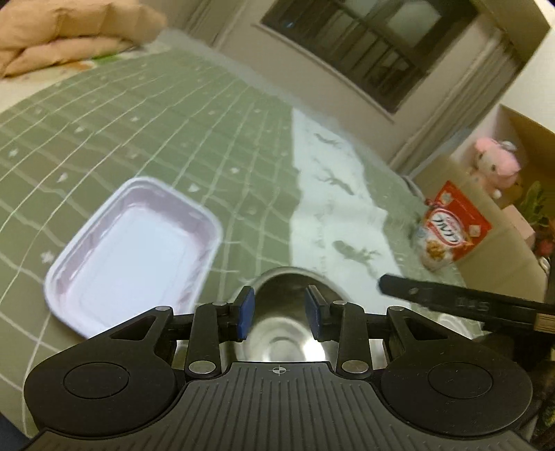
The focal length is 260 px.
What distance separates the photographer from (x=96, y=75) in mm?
377

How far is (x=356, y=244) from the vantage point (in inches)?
20.13

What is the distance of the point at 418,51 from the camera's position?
1596 millimetres

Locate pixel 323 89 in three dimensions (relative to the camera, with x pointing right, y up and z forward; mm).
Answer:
(378, 1157, 1906)

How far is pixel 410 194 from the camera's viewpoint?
1130mm

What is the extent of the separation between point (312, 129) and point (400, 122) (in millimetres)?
1529

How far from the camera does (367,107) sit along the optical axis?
1.946 meters

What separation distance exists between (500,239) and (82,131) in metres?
1.266

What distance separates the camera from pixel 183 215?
0.273 metres

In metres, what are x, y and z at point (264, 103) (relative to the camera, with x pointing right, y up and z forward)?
(-0.044, 0.424, 0.804)

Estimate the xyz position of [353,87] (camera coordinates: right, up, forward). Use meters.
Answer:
(0.629, 1.173, 1.864)

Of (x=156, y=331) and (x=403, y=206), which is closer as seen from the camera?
(x=156, y=331)

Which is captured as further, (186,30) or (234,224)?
(186,30)

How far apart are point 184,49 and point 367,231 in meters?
0.949

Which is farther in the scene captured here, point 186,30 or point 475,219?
point 186,30

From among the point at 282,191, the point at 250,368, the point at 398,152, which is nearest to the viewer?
the point at 250,368

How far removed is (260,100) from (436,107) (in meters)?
1.835

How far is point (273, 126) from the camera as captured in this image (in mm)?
695

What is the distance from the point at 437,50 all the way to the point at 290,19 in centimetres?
129.4

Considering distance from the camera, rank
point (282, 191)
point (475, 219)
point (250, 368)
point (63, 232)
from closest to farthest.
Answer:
point (250, 368)
point (63, 232)
point (282, 191)
point (475, 219)

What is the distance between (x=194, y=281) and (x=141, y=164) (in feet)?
0.606

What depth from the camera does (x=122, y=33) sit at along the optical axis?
1.472 feet

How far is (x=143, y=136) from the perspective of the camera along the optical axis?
346mm
